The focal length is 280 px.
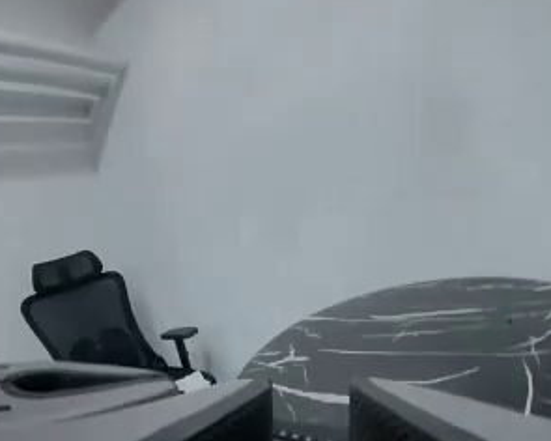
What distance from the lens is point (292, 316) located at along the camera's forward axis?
1058mm

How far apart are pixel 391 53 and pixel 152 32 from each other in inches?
47.56

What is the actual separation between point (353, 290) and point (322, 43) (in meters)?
0.855

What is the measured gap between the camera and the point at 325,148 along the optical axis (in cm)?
92.1

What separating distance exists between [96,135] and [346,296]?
5.713ft

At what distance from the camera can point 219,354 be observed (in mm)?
1299

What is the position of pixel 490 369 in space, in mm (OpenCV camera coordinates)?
(334, 231, 331)

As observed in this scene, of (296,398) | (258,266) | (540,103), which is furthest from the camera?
(258,266)

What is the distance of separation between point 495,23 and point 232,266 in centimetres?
127.0

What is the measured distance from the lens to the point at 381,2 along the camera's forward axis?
0.757 metres

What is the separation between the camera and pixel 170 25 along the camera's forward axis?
1220 millimetres

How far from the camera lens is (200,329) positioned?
1.341m

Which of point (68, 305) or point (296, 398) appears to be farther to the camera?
point (68, 305)

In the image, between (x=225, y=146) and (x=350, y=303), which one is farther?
(x=225, y=146)

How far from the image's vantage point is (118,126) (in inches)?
58.78

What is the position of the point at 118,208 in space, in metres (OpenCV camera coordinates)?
(-0.918, -0.081, 1.571)

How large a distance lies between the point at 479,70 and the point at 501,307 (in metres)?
0.660

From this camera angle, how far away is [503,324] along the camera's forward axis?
0.431 m

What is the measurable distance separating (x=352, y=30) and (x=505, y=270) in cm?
89.3

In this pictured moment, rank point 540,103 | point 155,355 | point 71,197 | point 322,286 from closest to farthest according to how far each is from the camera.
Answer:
point 540,103 < point 322,286 < point 155,355 < point 71,197

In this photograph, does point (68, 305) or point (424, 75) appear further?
point (68, 305)

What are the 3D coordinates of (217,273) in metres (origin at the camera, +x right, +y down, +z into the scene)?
(-0.259, 0.233, 1.231)

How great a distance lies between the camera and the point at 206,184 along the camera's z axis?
3.936 feet
